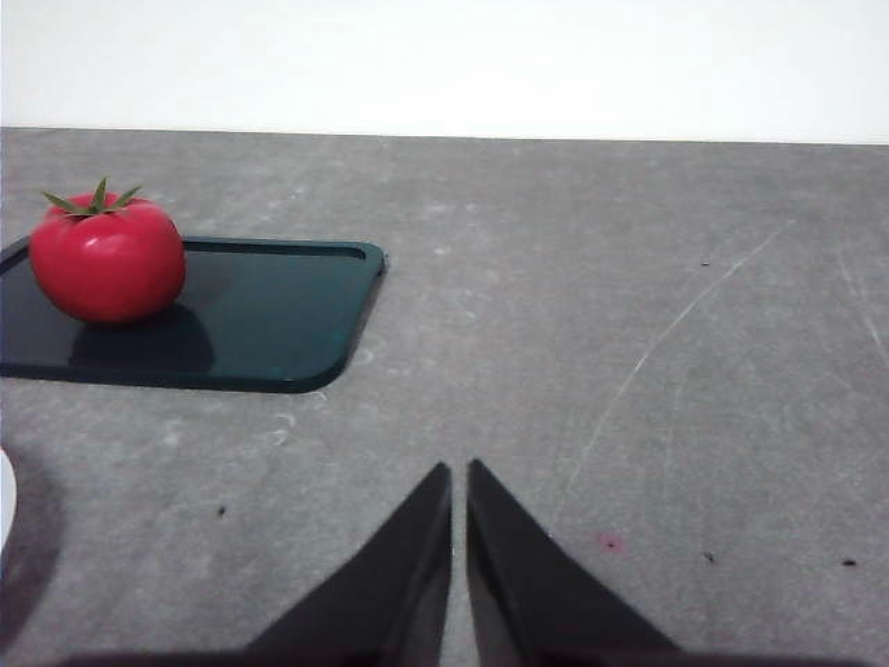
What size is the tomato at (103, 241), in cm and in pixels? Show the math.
Actual span ≈ 7.6 cm
Endpoints: (92, 193), (122, 321)
Apparent span = √((122 - 92)² + (321 - 193)²) = 131 px
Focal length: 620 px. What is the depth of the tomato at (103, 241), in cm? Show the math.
Depth = focal length × actual span / apparent span = 620 × 7.6 / 131 = 36.0 cm
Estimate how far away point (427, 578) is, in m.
0.088
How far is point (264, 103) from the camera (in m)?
0.687
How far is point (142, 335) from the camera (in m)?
0.362
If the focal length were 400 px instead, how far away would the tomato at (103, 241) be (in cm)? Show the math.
Depth = focal length × actual span / apparent span = 400 × 7.6 / 131 = 23.2 cm
